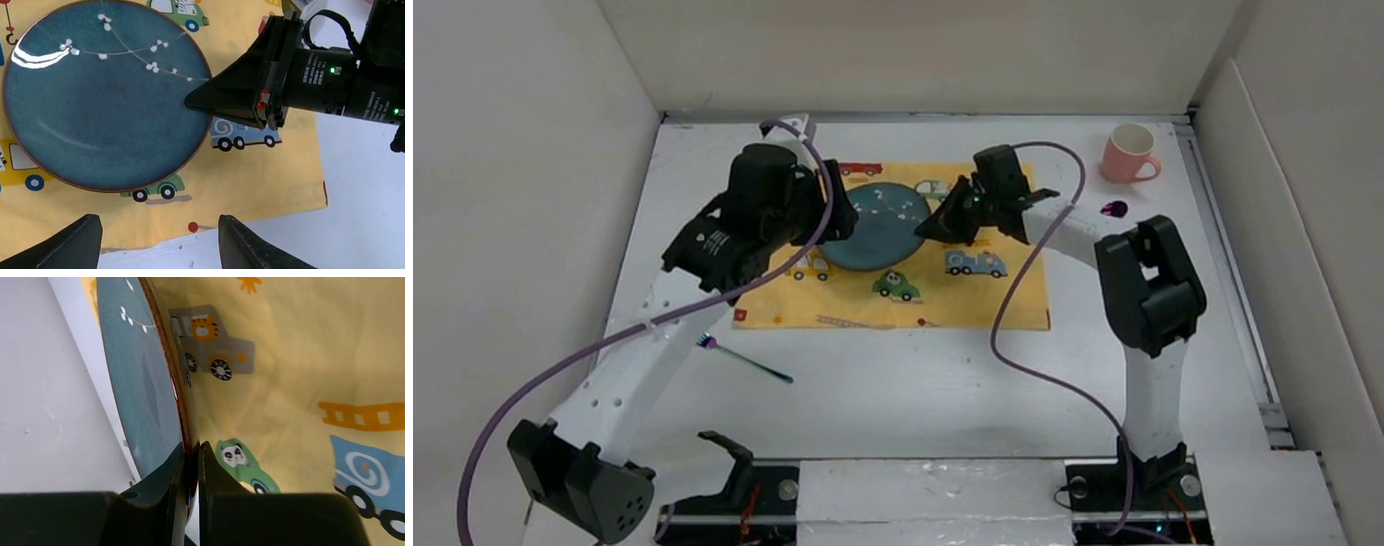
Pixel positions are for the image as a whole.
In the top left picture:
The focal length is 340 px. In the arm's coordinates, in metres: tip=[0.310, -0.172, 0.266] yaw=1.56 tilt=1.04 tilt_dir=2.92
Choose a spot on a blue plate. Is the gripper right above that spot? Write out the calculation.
Blue plate: pixel (108, 93)
Going straight down, the gripper lands at: (91, 222)
Gap right in the image ~ 0.009 m
Gap up in the image ~ 0.139 m
Image right, in the arm's axes = (cos(yaw), sin(yaw)) = (cos(1.56), sin(1.56)) = (0.011, 1.000)
Image up, in the arm's axes = (-sin(yaw), cos(yaw)) = (-1.000, 0.011)
Move = gap right * image right + gap up * image up = 0.009 * (0.011, 1.000) + 0.139 * (-1.000, 0.011) = (-0.139, 0.011) m
Target = tip + move = (0.310, -0.172) + (-0.139, 0.011) = (0.171, -0.161) m
Distance to move = sqrt((-0.139)**2 + 0.011**2) = 0.139 m
Lined up (within 0.02 m)? 0.139 >= 0.02, so no
